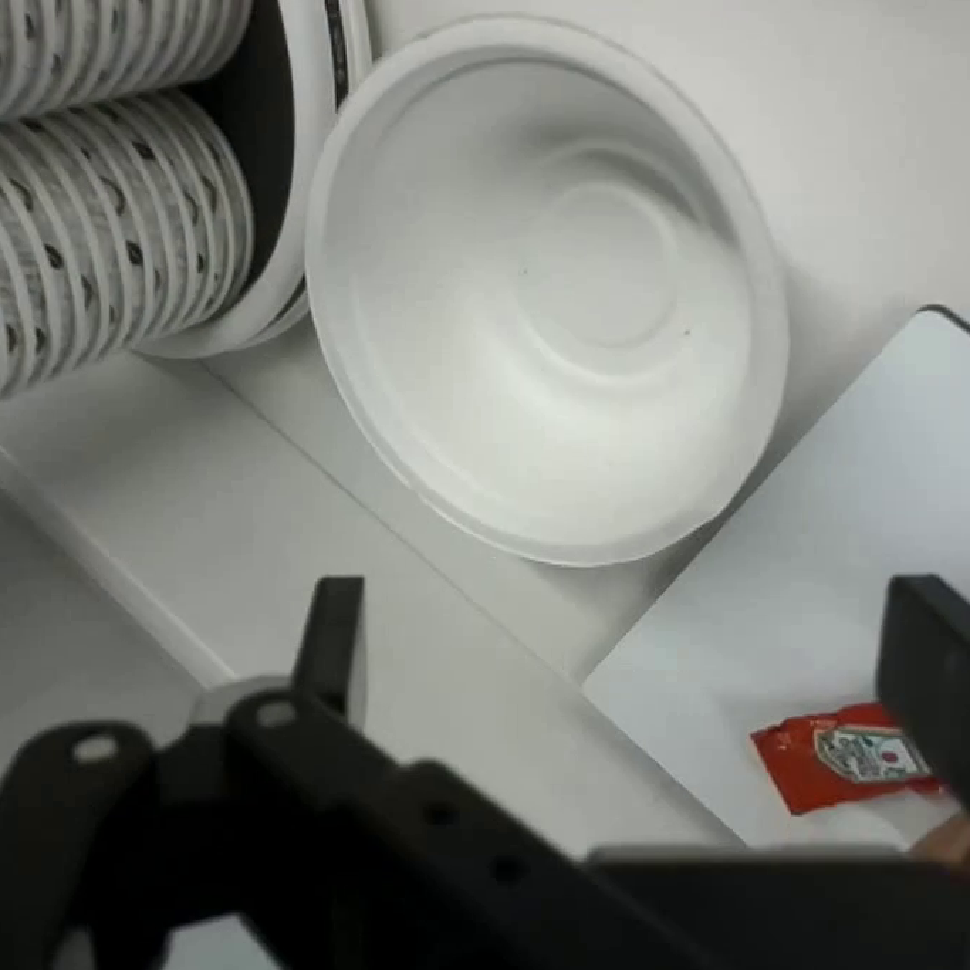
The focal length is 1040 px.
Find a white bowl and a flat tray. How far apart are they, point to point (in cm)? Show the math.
White bowl: at (543, 291), depth ≈ 34.2 cm
Flat tray: at (838, 534), depth ≈ 31.5 cm
Gap across the image ≈ 11.7 cm
Depth gap = 34.2 - 31.5 = 2.7 cm
Distance = √(gap across the image² + depth gap²) = √(11.7² + 2.7²) = 12.0 cm
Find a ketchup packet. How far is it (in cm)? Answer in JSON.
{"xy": [847, 754], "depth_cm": 34.2}
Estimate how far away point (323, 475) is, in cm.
45.9
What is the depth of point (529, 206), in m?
0.33
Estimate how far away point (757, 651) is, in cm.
35.1
